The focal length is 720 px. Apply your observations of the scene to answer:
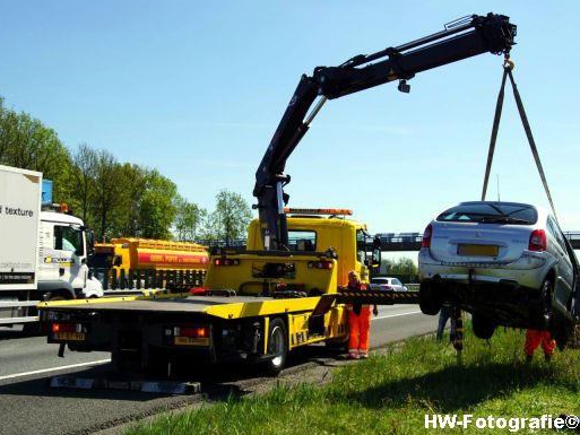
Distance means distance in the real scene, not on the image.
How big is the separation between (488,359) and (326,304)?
261 cm

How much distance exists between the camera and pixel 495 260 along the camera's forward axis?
26.4ft

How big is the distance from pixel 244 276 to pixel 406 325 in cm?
978

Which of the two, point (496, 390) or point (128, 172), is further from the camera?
point (128, 172)

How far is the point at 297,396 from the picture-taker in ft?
25.0

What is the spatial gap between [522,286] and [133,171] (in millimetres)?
68527

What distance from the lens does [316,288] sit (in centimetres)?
1201

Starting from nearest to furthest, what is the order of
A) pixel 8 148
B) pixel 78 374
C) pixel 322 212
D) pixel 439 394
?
pixel 439 394, pixel 78 374, pixel 322 212, pixel 8 148

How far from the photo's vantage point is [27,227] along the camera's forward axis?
1515 centimetres

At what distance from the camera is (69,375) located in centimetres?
962

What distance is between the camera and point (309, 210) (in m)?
14.7

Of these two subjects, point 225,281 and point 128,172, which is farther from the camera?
point 128,172

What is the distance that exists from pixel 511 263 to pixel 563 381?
1858 mm

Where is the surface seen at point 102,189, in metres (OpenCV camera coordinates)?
(-16.97, -2.56, 65.69)

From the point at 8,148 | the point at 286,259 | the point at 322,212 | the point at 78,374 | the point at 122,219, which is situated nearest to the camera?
the point at 78,374

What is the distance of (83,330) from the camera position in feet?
30.2

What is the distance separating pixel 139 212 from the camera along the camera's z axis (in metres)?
75.8

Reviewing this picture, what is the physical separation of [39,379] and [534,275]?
6429mm

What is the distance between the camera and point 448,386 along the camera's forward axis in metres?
8.34

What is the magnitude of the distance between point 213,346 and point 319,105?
7.19 meters

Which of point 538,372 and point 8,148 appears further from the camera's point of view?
point 8,148

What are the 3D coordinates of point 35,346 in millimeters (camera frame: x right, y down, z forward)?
(-4795, 2431, 13717)

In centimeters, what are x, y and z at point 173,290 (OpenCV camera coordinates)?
(-202, 128, 1258)
